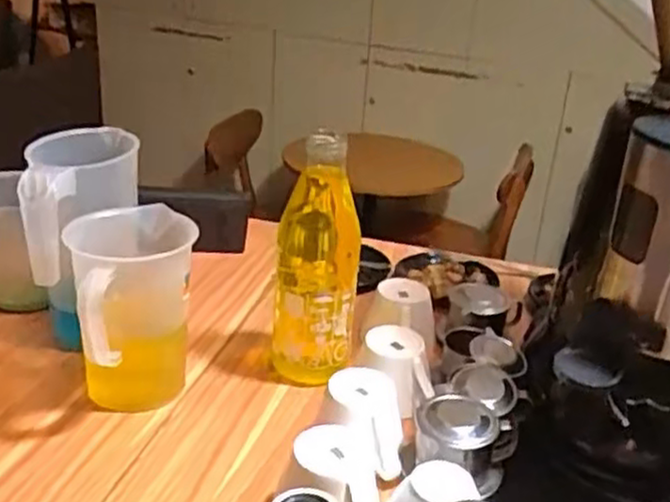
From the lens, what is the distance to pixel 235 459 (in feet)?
2.19

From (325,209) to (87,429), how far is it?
30.8 cm

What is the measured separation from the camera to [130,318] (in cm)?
75.7

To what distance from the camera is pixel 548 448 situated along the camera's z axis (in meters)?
0.68

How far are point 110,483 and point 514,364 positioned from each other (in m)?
0.40

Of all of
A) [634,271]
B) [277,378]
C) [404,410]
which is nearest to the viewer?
[634,271]

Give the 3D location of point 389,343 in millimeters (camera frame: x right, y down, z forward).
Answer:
(54, 93, 749)

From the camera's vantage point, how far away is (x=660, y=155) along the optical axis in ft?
1.75

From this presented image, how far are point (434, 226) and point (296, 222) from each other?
165.0 cm

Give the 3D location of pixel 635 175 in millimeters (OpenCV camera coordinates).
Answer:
(229, -58, 560)

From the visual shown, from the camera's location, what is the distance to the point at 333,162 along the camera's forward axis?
2.400 feet

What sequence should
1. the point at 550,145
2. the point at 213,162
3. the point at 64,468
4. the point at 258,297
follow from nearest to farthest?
the point at 64,468
the point at 258,297
the point at 550,145
the point at 213,162

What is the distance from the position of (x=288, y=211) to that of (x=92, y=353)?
22.8cm

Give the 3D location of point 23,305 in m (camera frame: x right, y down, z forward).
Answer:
(-0.357, 0.062, 0.886)

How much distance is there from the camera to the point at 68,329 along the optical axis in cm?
83.5

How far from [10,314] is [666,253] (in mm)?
700

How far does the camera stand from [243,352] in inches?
32.60

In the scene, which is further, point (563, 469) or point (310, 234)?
point (310, 234)

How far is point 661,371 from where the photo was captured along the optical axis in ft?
2.18

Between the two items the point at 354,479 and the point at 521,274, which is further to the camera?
the point at 521,274

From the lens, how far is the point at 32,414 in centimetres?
72.2

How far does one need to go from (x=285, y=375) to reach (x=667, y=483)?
386 millimetres
